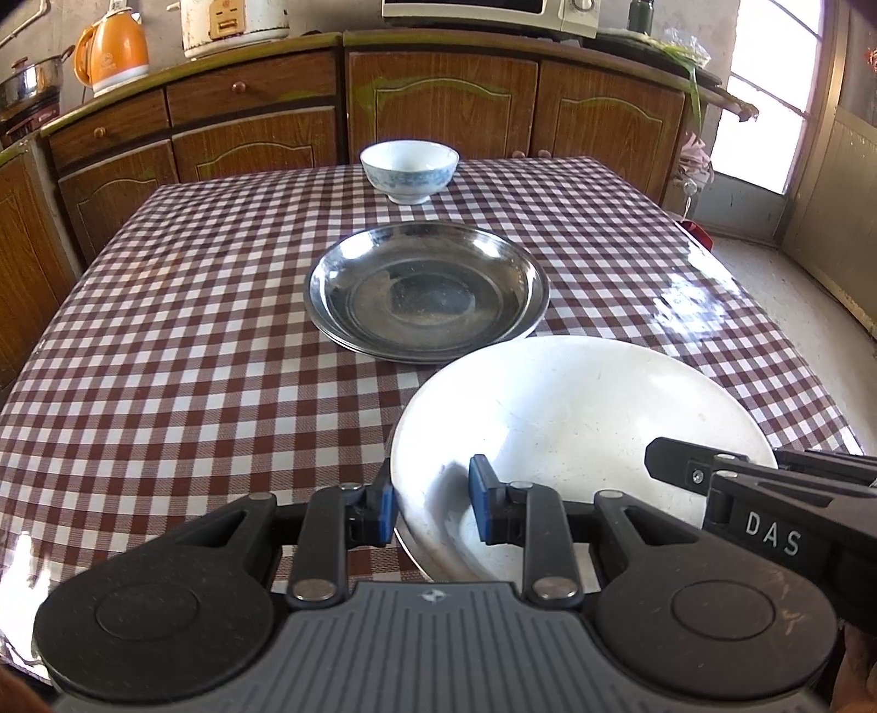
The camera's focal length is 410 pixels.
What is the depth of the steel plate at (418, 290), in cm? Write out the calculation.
True size ~ 20.4 cm
Edge pixels: (305, 292), (548, 292)
Size in the image = 548 - 305 = 243 px
Distance from the camera = focal length * true size / size in the image = 410 * 20.4 / 243 = 34.4 cm
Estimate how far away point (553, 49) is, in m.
0.580
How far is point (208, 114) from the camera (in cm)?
60.4
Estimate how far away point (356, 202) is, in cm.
50.9
